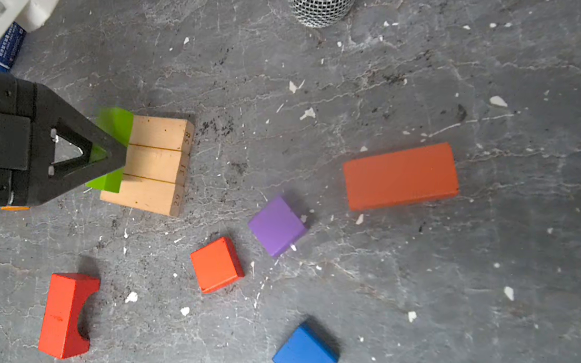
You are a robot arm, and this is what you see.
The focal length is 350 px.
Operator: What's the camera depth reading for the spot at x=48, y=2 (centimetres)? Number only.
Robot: 19.4
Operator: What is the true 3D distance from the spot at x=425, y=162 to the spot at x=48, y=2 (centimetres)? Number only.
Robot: 24.5
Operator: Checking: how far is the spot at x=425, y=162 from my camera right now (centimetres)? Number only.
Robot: 23.4
